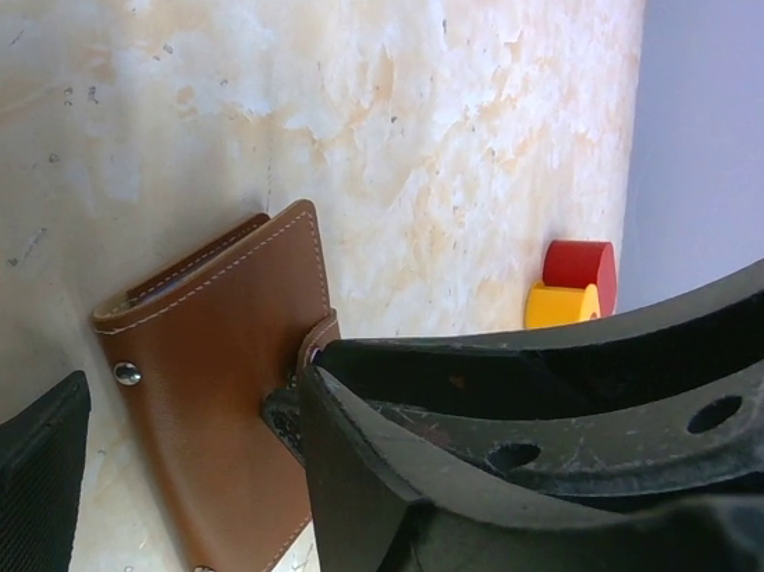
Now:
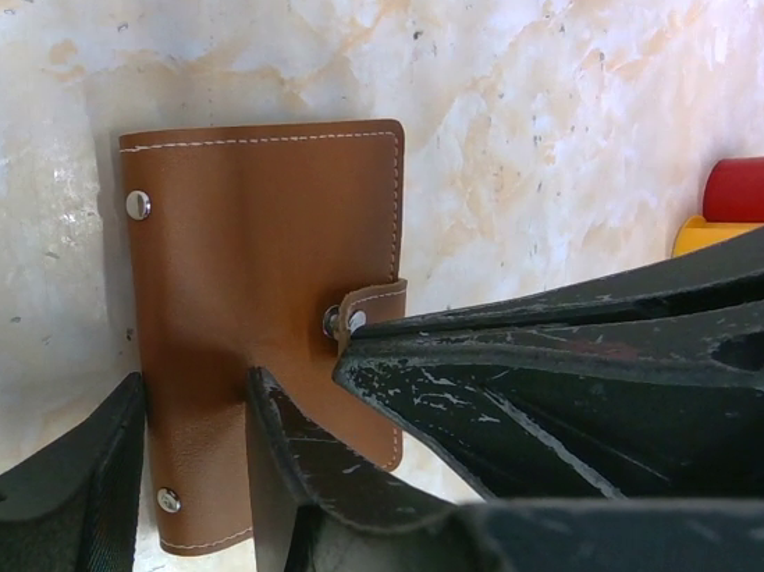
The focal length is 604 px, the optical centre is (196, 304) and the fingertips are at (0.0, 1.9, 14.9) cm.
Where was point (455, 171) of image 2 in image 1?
[408, 226]
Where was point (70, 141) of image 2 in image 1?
[180, 165]
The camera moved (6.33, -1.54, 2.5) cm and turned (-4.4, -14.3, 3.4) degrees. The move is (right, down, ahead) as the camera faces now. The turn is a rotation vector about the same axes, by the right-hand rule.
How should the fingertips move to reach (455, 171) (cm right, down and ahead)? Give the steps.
Match in image 1: (408, 226)
Lens distortion: small
Without the rotation = (408, 226) rotated by (4.4, 14.3, -3.4) degrees = (595, 145)
Disparity in x = 595 - 455 = 140 px
Pixels from centre = 595 - 196 = 399 px
Depth = (focal length * move right - pixels from centre * move ahead) / disparity = (604 * 6.33 - 399 * 2.5) / 140 = (3823.32 - 997.5) / 140 = 2825.82 / 140 = 20.2 cm
Right of the camera = (x - centre x) * depth / focal length = (455 - 196) * 20.2 / 604 = 8.7 cm
Down from the camera = (y - centre y) * depth / focal length = (171 - 304) * 20.2 / 604 = -4.4 cm
From the fingertips = (right, down, depth) - fingertips = (8.7, -4.4, 20.2) - (0.0, 1.9, 14.9) = (8.7, -6.3, 5.3) cm
Between the fingers? no
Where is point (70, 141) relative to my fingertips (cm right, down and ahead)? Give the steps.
Match in image 1: (180, 165)
Lens distortion: small
Without the rotation = (180, 165) rotated by (4.4, 14.3, -3.4) degrees = (324, 108)
Disparity in x = 324 - 70 = 254 px
Pixels from centre = 324 - 196 = 128 px
Depth = (focal length * move right - pixels from centre * move ahead) / disparity = (604 * 6.33 - 128 * 2.5) / 254 = (3823.32 - 320) / 254 = 3503.32 / 254 = 13.8 cm
Right of the camera = (x - centre x) * depth / focal length = (70 - 196) * 13.8 / 604 = -2.9 cm
Down from the camera = (y - centre y) * depth / focal length = (141 - 304) * 13.8 / 604 = -3.7 cm
From the fingertips = (right, down, depth) - fingertips = (-2.9, -3.7, 13.8) - (0.0, 1.9, 14.9) = (-2.9, -5.6, -1.1) cm
Between the fingers? no
